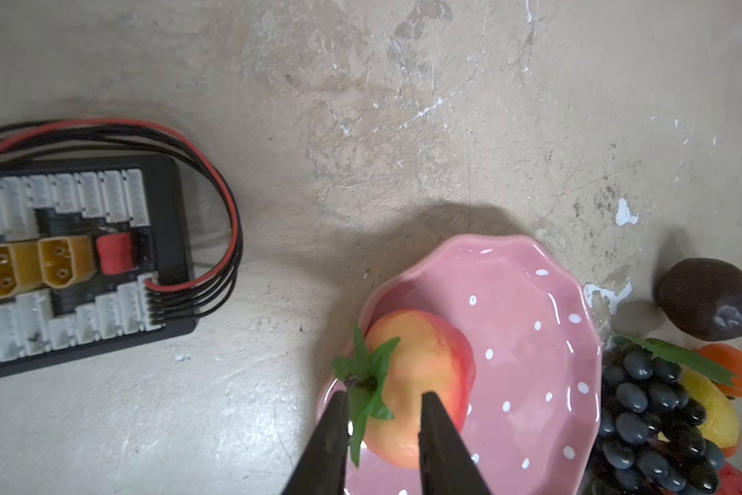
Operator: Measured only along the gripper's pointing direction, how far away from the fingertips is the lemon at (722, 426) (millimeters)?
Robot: Roughly 92 millimeters.
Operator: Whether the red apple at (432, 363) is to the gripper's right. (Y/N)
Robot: Y.
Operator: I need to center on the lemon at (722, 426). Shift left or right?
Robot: Right.
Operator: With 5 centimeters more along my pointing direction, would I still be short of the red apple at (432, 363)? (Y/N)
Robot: N.
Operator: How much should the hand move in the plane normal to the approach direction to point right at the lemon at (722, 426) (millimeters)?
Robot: 254 millimeters to the right and 146 millimeters down.
